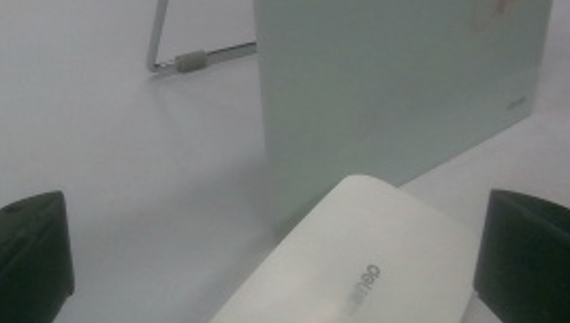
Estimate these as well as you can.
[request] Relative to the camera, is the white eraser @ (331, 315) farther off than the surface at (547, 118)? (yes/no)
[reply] No
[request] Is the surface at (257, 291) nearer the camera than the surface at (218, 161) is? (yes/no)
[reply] Yes
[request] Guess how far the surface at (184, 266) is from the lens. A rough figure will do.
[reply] It's roughly 0.18 m from the lens.
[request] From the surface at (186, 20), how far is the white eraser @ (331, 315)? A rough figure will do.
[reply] The distance is about 0.27 m.
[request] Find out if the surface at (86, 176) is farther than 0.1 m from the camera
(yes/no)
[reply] Yes
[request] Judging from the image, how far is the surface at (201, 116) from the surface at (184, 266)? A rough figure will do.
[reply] Somewhere around 0.10 m.
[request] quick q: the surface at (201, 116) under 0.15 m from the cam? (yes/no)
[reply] No
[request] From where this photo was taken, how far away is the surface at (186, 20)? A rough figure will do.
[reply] Depth: 0.34 m.
